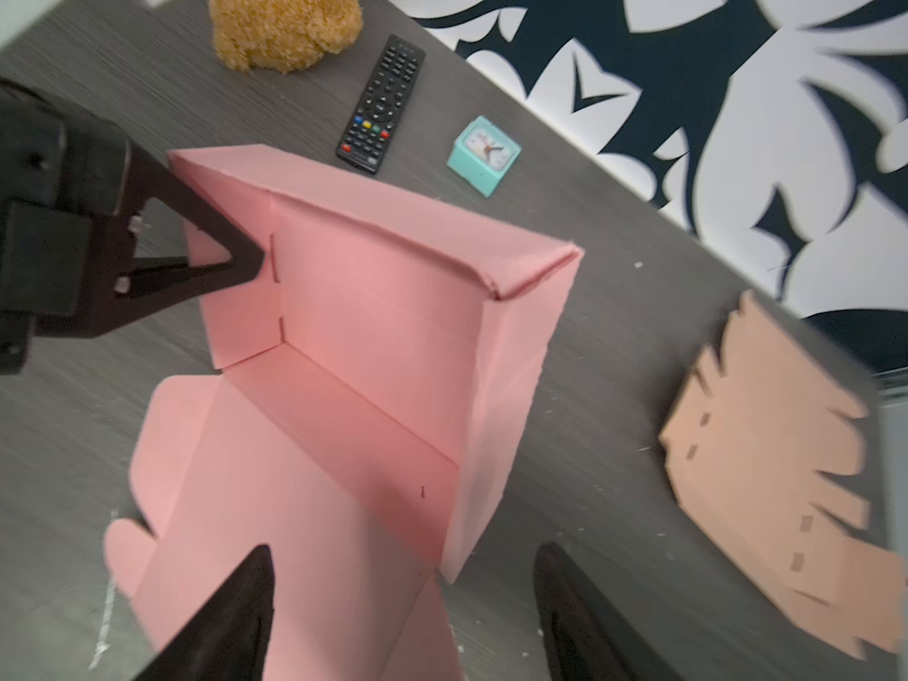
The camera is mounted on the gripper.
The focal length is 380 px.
**Question:** lateral offset of the pink die-cut paper box blank at (x=339, y=452) from the gripper fingers (metres)? Positive means right.
**Answer:** -0.029

**Question:** would 0.05 m of forward travel leave the gripper short of the pink die-cut paper box blank at (x=339, y=452)
(Y/N)
**Answer:** Y

